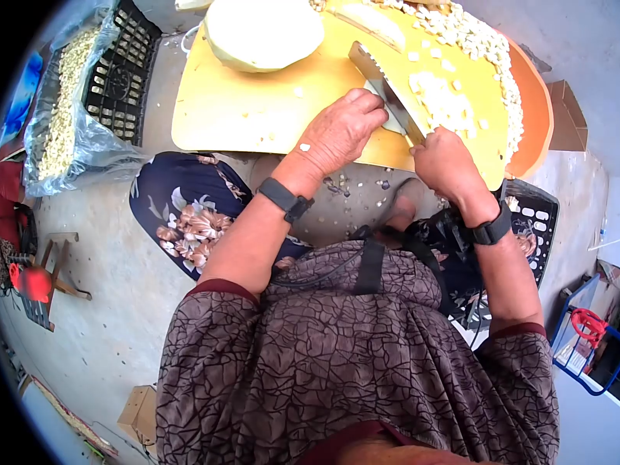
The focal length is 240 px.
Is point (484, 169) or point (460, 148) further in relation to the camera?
point (484, 169)

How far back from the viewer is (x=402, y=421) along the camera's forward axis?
0.444 feet

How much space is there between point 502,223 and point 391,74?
0.905 feet

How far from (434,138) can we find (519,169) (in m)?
0.693

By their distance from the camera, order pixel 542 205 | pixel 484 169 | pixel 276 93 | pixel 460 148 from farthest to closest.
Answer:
pixel 542 205
pixel 484 169
pixel 276 93
pixel 460 148

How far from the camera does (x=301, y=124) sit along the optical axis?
31.0cm

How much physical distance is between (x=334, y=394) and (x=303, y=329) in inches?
2.81

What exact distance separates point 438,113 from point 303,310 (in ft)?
1.158

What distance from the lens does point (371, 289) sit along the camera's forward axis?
0.300m

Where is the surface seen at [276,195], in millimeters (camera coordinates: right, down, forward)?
(-40, -43, 273)

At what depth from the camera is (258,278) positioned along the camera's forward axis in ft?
0.915

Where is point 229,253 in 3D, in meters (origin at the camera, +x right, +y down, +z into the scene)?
(-0.094, 0.024, 0.263)

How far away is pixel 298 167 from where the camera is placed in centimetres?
27.6

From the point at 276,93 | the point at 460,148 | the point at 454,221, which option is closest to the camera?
the point at 460,148

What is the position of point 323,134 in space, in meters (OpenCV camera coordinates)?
(0.013, -0.118, 0.271)

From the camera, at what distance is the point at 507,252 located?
191 millimetres

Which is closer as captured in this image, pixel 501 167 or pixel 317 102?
pixel 317 102

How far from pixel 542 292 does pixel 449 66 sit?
1474mm

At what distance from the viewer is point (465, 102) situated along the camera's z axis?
30.4 cm

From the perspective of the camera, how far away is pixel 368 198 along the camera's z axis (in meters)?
0.654

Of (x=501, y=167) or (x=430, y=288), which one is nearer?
(x=430, y=288)

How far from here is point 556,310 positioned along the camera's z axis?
3.059ft

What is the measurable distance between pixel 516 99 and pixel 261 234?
817 millimetres
